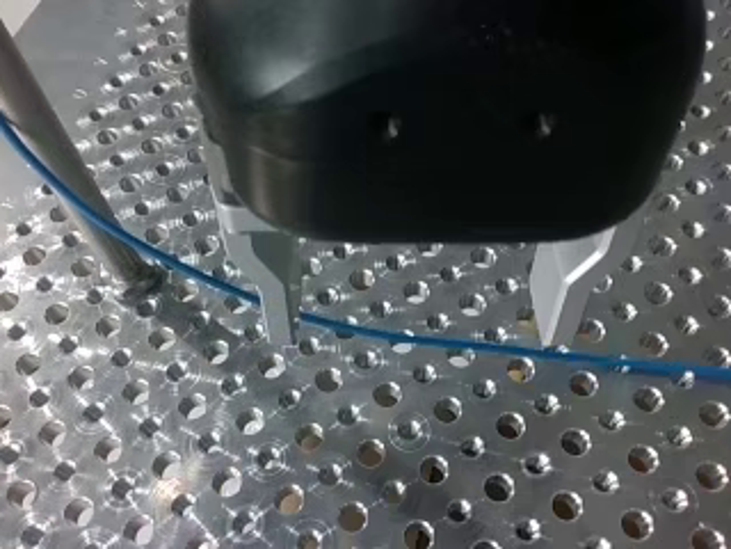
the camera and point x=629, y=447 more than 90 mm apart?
Yep
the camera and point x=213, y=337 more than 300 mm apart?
Nope
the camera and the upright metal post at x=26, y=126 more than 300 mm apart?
Nope
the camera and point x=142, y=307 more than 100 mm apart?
Yep
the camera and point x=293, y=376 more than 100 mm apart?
Yep
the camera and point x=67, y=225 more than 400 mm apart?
Nope
